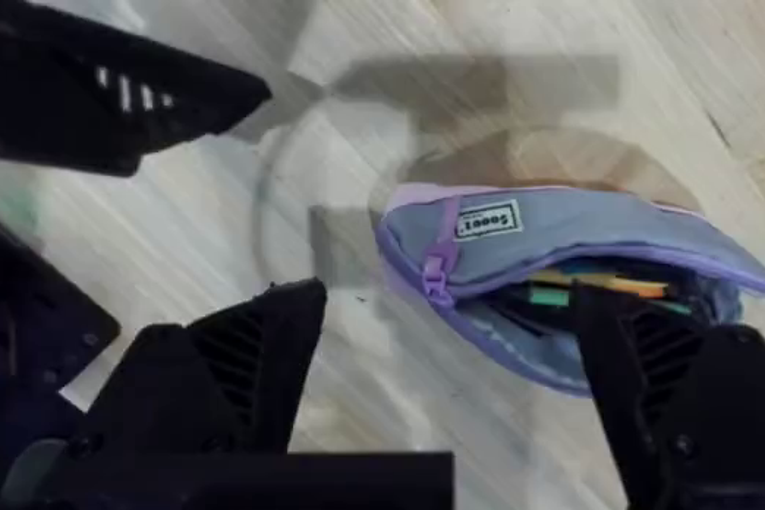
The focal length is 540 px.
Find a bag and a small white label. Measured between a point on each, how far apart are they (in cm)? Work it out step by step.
Bag: at (474, 241), depth: about 28.6 cm
Small white label: at (493, 219), depth: about 29.5 cm
Offset across the image: about 1.6 cm
Depth offset = 29.5 - 28.6 = 0.9 cm
Straight-line distance = sqrt(offset across the image^2 + depth offset^2) = sqrt(1.6^2 + 0.9^2) = 1.8 cm
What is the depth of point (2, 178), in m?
0.328
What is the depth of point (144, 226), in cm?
34.1
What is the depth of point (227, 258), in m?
0.350
